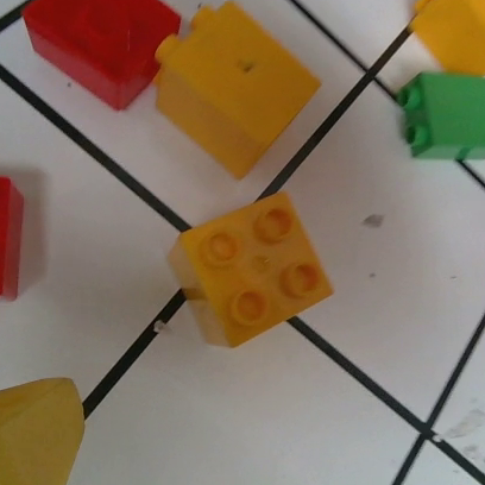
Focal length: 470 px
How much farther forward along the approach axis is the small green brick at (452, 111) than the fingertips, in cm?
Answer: 12.0 cm.
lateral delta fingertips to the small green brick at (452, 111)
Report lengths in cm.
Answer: 5.9 cm to the right.
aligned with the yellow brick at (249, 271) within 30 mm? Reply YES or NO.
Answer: YES.
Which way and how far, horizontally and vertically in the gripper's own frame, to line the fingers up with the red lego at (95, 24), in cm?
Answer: 6.2 cm to the left; 6.6 cm up.
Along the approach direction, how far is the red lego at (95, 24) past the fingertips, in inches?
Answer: 3.2 in.
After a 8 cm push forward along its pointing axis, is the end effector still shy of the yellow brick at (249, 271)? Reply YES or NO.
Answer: NO.
